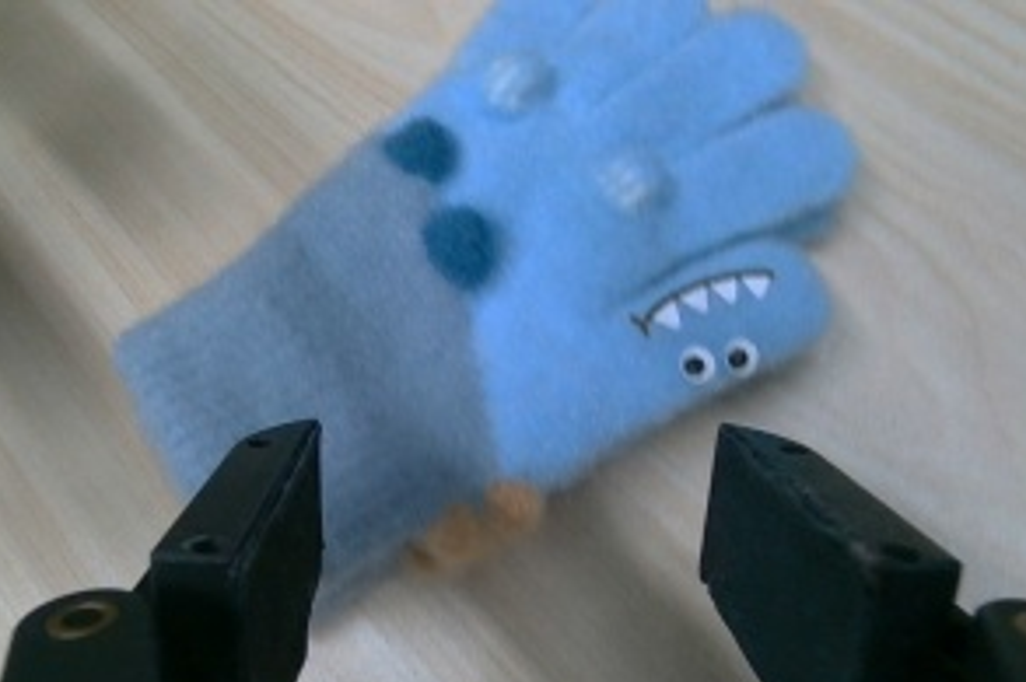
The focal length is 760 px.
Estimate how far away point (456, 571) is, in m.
0.14
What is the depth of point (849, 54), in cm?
14.5
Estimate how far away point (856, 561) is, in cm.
6.8
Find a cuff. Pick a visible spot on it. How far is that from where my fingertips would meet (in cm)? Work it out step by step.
Where the fingertips would meet: pixel (500, 463), depth ≈ 11.2 cm
Cuff: pixel (299, 372), depth ≈ 12.4 cm
Ahead = object depth − fingertip depth = 12.4 − 11.2 = 1.2 cm
Right of the fingertips ≈ -3.2 cm
Down from the fingertips ≈ -1.4 cm
Distance = √(ahead² + right² + down²) = √(1.2² + (-3.2)² + (-1.4)²) = 3.7 cm
